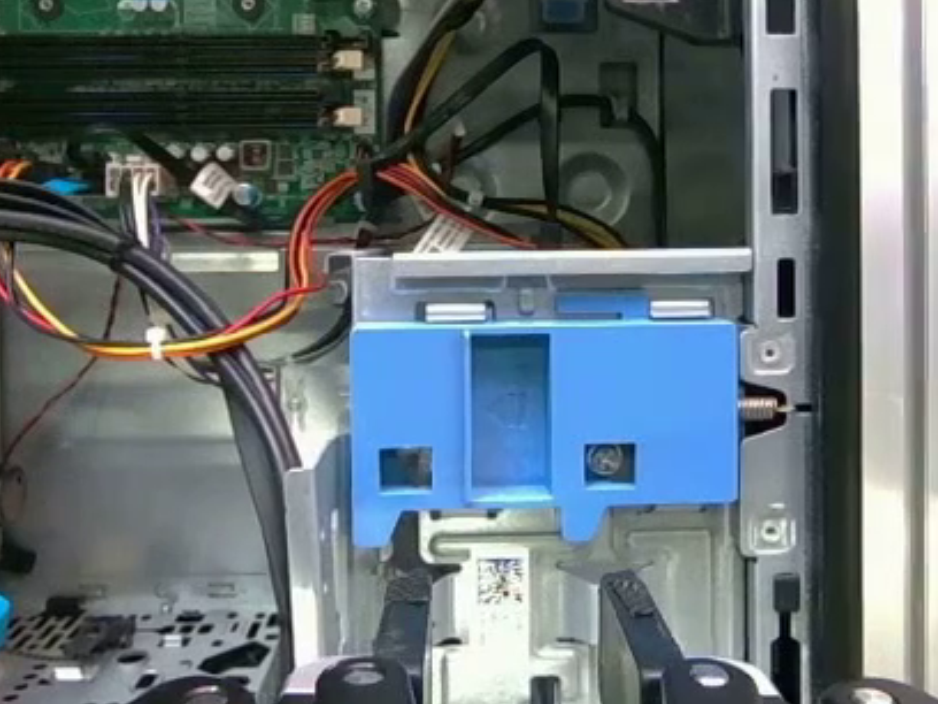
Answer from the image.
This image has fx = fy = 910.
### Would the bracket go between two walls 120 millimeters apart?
Yes.

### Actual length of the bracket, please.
80 millimeters.

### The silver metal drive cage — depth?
196 millimeters.

